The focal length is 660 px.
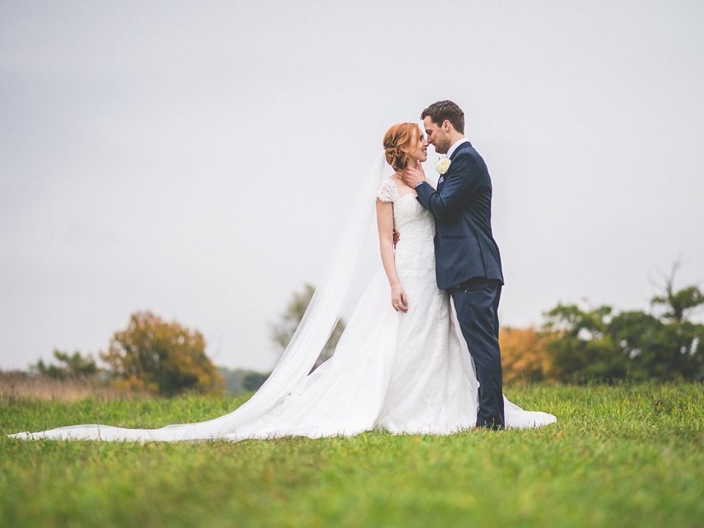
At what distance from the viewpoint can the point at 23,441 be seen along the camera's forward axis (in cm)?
583

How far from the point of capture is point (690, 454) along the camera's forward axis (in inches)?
164

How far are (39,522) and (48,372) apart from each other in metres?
21.5

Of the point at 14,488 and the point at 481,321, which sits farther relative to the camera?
the point at 481,321

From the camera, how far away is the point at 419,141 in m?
6.57

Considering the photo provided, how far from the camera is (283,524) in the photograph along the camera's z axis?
2.83m

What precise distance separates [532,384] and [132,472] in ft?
27.9

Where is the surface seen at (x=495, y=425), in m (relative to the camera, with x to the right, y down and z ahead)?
(1.28, 1.43, 5.88)

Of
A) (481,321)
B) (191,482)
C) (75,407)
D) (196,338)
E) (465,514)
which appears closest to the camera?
(465,514)

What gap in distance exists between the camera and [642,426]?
18.3ft

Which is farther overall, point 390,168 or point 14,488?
point 390,168

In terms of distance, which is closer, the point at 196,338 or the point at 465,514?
the point at 465,514

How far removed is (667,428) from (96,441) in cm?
482

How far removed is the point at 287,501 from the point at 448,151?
4186 mm

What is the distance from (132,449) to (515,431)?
3.03 meters

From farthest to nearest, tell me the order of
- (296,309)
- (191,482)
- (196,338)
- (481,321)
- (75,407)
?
(296,309)
(196,338)
(75,407)
(481,321)
(191,482)

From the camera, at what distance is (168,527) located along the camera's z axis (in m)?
2.92

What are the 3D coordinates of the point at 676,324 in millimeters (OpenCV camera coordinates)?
(8951, 1660, 18190)

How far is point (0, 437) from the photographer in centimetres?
623

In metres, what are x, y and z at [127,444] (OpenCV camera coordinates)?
(-1.86, 1.50, 5.55)

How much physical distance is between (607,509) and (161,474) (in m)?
2.35

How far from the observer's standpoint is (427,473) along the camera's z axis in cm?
348

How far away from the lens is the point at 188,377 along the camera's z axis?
25.0 m
